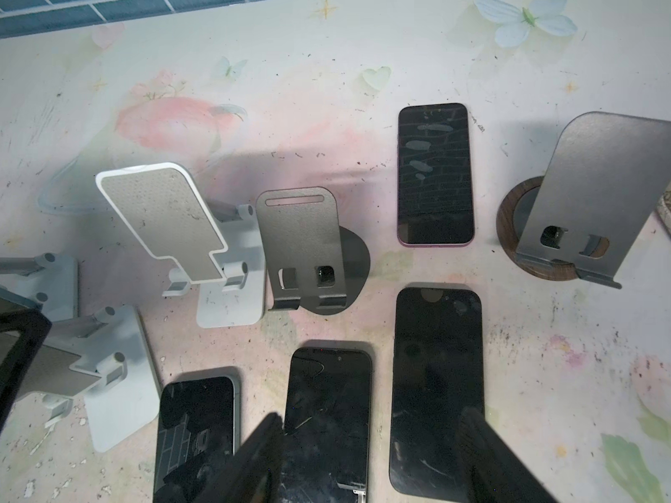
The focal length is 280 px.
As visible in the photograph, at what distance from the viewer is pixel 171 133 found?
0.381 m

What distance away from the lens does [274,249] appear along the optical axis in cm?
21.6

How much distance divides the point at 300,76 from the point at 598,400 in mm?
429

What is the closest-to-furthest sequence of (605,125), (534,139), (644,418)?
(605,125) < (644,418) < (534,139)

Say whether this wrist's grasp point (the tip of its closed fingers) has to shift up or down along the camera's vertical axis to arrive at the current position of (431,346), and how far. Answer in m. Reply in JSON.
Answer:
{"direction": "down", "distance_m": 0.020}

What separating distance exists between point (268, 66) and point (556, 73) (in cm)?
33.8

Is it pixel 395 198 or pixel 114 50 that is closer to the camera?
pixel 395 198

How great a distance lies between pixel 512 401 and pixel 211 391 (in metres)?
0.253

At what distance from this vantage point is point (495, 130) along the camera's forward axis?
11.11 inches

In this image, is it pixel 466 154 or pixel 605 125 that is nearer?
pixel 605 125

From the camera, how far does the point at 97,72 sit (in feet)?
1.474

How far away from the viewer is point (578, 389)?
0.197 metres

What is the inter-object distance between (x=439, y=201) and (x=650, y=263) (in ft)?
0.597

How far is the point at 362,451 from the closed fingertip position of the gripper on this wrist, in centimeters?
15.4

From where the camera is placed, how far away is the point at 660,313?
198mm

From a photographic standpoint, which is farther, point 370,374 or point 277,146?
point 277,146

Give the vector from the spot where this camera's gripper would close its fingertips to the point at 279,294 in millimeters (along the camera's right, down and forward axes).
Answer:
(-51, -22, 134)

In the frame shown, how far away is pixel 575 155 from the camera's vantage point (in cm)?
17.3

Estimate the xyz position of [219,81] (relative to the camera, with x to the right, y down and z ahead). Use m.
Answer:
(-0.145, -0.203, 0.393)

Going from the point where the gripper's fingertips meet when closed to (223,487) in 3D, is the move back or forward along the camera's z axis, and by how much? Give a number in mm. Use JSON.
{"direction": "back", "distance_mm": 26}

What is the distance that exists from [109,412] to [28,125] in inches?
15.62

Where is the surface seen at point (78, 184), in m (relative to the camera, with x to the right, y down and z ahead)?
(-0.308, -0.075, 0.386)

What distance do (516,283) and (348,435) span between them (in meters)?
0.184

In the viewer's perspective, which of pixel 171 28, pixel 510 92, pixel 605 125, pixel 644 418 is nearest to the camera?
pixel 605 125

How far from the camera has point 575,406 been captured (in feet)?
0.638

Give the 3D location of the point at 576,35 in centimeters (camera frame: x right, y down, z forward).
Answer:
(27.0, -22.7, 29.7)

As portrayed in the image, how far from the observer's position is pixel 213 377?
0.861 feet
